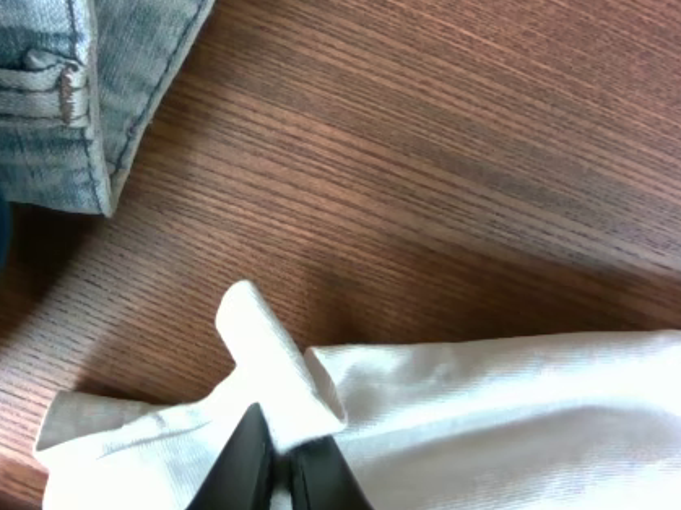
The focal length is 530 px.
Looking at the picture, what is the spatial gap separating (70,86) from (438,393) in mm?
117

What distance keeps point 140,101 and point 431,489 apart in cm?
12.8

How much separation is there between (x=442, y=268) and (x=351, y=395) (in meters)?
0.043

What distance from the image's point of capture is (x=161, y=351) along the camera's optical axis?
0.146 metres

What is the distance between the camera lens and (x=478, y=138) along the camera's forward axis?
0.144 m

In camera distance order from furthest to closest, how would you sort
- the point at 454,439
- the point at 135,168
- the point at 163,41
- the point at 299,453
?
the point at 454,439 → the point at 135,168 → the point at 163,41 → the point at 299,453

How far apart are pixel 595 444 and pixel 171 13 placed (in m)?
0.161

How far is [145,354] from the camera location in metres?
0.145

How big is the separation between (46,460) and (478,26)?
0.165 metres

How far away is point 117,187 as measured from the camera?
0.116 m

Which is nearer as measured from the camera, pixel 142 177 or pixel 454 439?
pixel 142 177

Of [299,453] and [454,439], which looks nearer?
[299,453]

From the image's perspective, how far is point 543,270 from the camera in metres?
0.156

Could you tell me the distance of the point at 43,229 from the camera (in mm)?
133

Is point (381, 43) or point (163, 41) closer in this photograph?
point (163, 41)

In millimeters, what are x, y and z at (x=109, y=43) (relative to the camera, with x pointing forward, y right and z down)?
(107, -50, -46)

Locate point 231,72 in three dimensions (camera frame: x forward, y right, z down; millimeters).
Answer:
(130, -28, -46)

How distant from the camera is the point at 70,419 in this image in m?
0.141

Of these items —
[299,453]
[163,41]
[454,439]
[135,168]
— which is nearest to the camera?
[299,453]

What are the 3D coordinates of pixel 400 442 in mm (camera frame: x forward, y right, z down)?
(153, 16, 53)

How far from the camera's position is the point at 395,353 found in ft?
0.490

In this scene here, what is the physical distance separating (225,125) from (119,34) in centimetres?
3.4

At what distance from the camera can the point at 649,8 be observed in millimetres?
142
